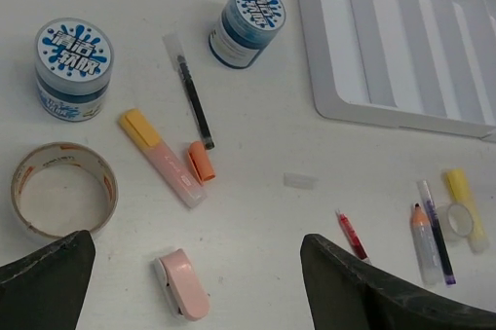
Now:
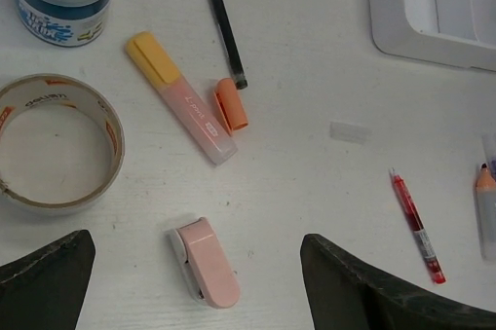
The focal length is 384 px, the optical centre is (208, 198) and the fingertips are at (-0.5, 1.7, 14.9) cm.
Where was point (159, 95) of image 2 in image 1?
[144, 155]
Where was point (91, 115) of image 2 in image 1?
[91, 171]
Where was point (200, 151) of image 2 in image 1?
[177, 198]
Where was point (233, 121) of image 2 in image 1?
[203, 174]
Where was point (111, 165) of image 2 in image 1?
[107, 208]
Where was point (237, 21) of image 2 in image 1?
[205, 98]
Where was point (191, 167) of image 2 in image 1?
[170, 211]
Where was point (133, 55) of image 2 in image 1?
[124, 126]
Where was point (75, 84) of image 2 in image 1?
[82, 148]
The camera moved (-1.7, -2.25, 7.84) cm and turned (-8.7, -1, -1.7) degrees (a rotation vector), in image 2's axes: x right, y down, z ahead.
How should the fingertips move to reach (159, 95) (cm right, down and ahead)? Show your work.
Same point in image 1: (144, 155)
Lens distortion: small
Without the rotation = (144, 155) rotated by (8.7, 1, 1.7) degrees = (151, 93)
Parallax in x = 151 - 159 = -8 px, too small to triangulate
Estimated depth ≈ 30.1 cm
Right of the camera = (x - centre x) × depth / focal length = (159 - 208) × 30.1 / 384 = -3.8 cm
Down from the camera = (y - centre y) × depth / focal length = (95 - 198) × 30.1 / 384 = -8.1 cm
Offset = (right, down, depth) - fingertips = (-3.8, -8.1, 30.1) - (-0.5, 1.7, 14.9) = (-3.3, -9.8, 15.2) cm
Between the fingers? no
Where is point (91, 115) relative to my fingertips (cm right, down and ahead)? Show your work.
Same point in image 1: (91, 171)
Lens distortion: small
Without the rotation = (91, 171) rotated by (8.7, 1, 1.7) degrees = (97, 108)
Parallax in y = 108 - 115 = -7 px, too small to triangulate
Estimated depth ≈ 27.3 cm
Right of the camera = (x - centre x) × depth / focal length = (91 - 208) × 27.3 / 384 = -8.3 cm
Down from the camera = (y - centre y) × depth / focal length = (115 - 198) × 27.3 / 384 = -5.9 cm
Offset = (right, down, depth) - fingertips = (-8.3, -5.9, 27.3) - (-0.5, 1.7, 14.9) = (-7.8, -7.6, 12.4) cm
Between the fingers? no
